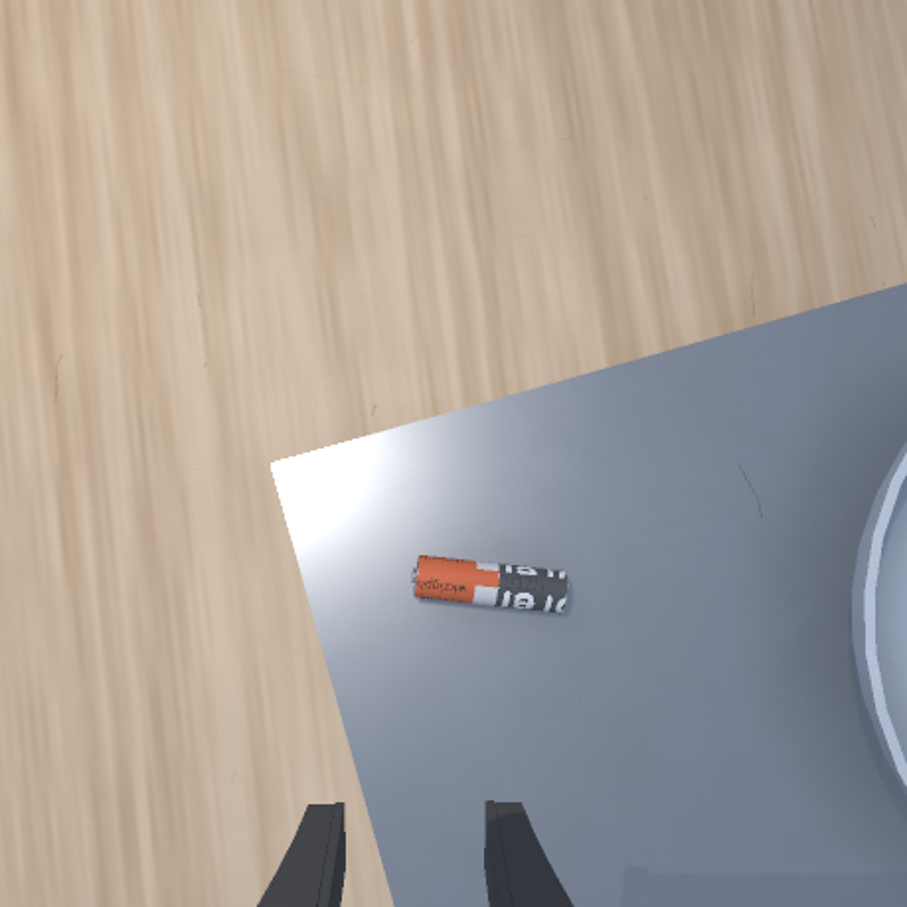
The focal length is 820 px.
Horizontal alignment with the battery near column 491, row 583 requires moving which way, left or right? Reply in plain English.
=> Right, that's it.
How far is the surface at column 352, row 574 displaced sideways from the gripper fingers in mm? Reply in plain English.
=> Probably 22 millimeters to the left.
Would a 100 millimeters advance of the TCP along its approach vector fall short of the battery near column 491, row 583? Write 1 for yes and 0 for no.
=> 1
